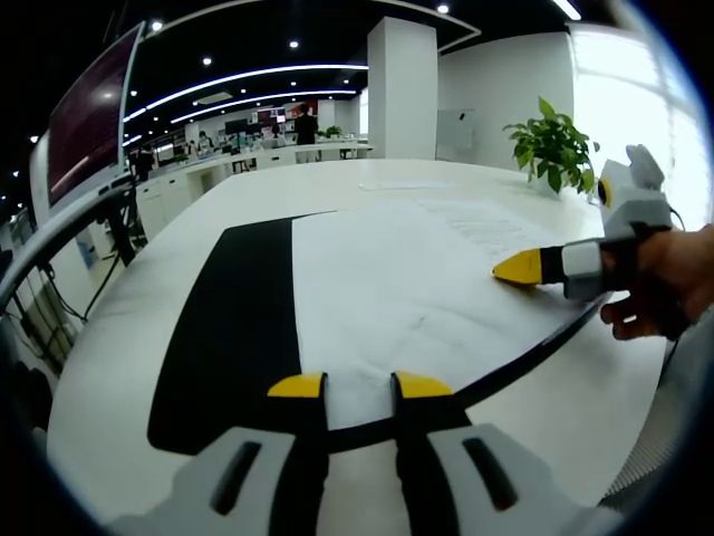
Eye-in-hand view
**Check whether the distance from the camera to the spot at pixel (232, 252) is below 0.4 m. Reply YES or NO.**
YES.

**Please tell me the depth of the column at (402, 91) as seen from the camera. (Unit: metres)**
2.165 m.

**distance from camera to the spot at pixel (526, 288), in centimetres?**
17.1 cm.

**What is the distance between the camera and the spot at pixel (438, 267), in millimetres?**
207 mm.

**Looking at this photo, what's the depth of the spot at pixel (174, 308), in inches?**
6.6 in.

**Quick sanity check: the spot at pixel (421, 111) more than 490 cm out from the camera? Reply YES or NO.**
NO.

